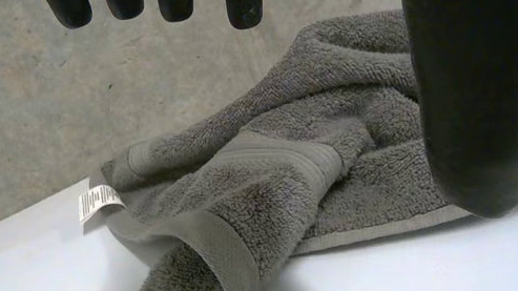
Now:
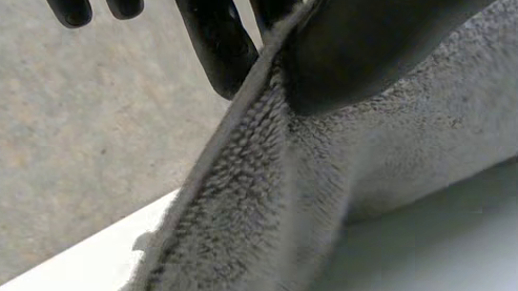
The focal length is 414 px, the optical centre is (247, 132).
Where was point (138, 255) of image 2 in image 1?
hidden
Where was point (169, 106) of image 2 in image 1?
[179, 41]
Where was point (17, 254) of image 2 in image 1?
[23, 187]
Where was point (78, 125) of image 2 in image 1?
[84, 57]
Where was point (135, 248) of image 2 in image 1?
hidden
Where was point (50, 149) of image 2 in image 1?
[56, 81]
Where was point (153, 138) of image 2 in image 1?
[162, 74]
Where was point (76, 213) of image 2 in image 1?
[82, 148]
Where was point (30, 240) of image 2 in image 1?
[37, 173]
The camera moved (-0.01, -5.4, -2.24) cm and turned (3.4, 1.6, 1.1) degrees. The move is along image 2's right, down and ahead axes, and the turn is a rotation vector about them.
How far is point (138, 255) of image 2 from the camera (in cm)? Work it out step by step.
Same point in image 1: hidden, so can't triangulate
Depth by eye ~ 49.3 cm
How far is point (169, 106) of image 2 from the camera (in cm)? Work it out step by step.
Same point in image 1: (179, 41)
Lens distortion: small
With the camera's turn undone = (179, 41) rotated by (-3.4, -1.6, -1.1) degrees = (166, 67)
Parallax in y = 67 - 106 = -39 px
Pixels from centre = 67 - 132 = -65 px
Depth = (focal length * move down - pixels from centre * move ahead) / parallax = (414 * (-5.4) - (-65) * (-2.24)) / (-39) = (-2235.6 - 145.6) / (-39) = -2381.2 / (-39) = 61.1 cm
